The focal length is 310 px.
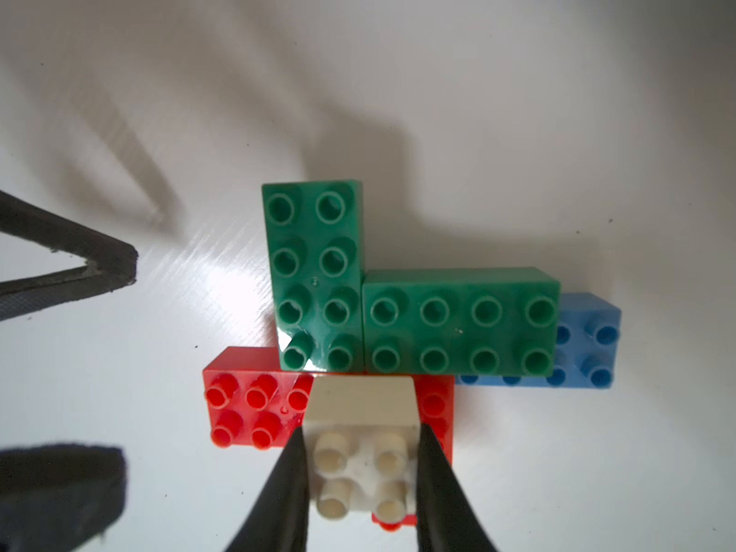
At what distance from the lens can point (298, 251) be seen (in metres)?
0.10

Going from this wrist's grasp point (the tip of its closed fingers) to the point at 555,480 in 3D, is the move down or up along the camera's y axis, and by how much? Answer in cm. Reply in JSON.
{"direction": "down", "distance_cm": 4.9}

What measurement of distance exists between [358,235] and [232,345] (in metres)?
0.10

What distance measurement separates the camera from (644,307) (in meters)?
0.14

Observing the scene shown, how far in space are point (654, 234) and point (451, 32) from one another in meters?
0.11

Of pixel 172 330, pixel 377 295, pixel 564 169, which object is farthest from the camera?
pixel 172 330

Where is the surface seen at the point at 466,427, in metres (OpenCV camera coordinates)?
(0.050, 0.072, 0.162)

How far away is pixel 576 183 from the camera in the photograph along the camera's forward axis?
12.9 centimetres

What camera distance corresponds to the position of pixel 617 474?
16.3 cm

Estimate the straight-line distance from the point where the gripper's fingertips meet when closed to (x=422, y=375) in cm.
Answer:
3.6

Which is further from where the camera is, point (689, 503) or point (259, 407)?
point (689, 503)

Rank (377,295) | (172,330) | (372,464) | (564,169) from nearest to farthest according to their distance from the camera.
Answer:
(372,464) → (377,295) → (564,169) → (172,330)

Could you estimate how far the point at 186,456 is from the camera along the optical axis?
0.17 meters

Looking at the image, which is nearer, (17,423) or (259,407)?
(259,407)

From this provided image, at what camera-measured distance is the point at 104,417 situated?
0.549ft

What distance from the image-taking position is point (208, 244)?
142 millimetres

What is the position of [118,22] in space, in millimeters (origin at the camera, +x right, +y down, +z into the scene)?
(-103, -97, 120)

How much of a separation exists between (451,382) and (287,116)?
0.389 feet

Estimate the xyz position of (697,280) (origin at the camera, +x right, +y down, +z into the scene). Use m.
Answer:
(0.139, 0.002, 0.138)

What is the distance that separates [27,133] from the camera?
5.21 inches

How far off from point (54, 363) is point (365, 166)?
19.2cm

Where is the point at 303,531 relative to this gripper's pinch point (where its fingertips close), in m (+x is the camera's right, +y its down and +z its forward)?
(-0.014, 0.016, -0.011)

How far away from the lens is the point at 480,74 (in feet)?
0.40

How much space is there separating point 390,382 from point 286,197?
65mm

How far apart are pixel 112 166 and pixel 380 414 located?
153mm

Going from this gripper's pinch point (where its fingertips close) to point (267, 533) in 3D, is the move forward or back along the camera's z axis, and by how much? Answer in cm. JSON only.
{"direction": "back", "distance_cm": 3.5}

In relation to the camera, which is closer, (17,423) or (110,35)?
(110,35)
